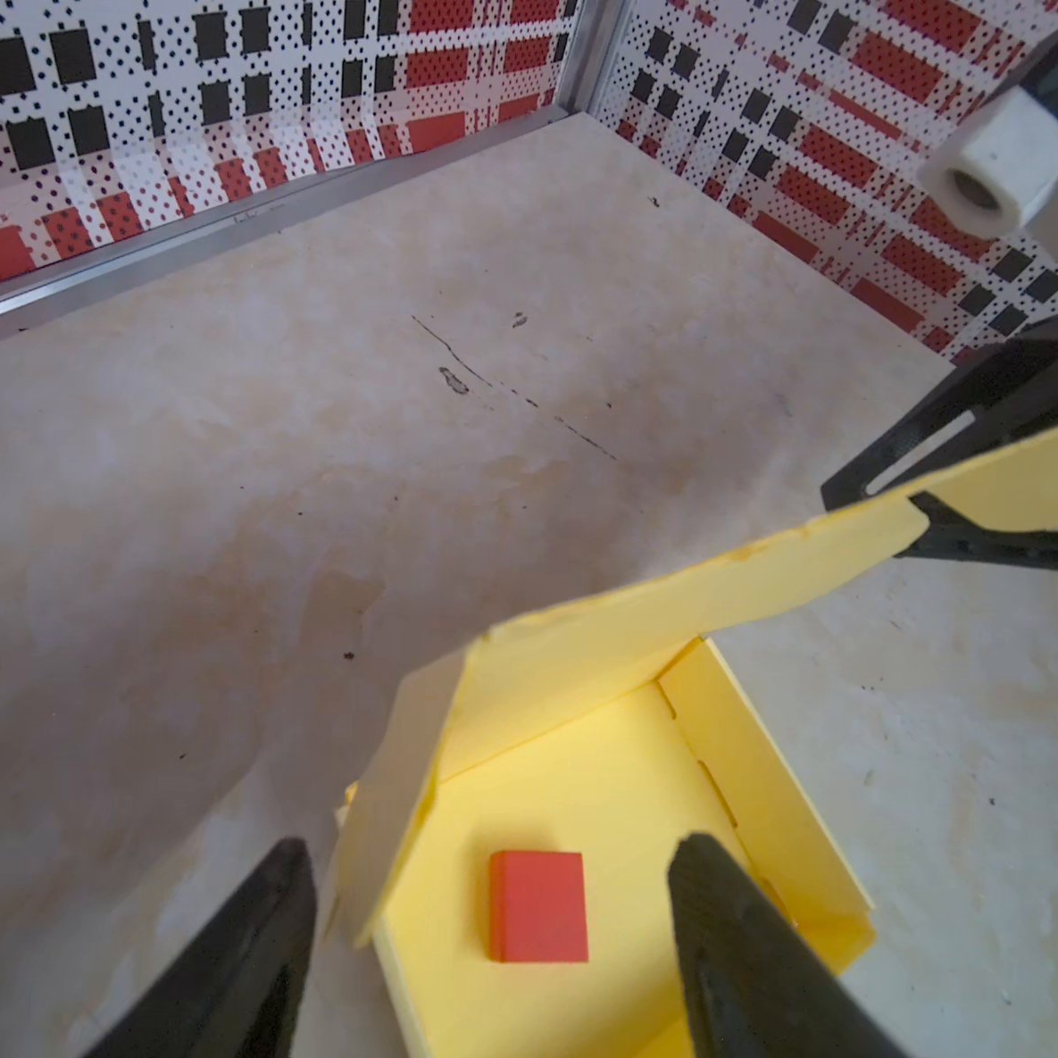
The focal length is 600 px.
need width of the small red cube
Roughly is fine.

32 millimeters

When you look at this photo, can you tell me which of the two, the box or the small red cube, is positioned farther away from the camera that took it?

the box

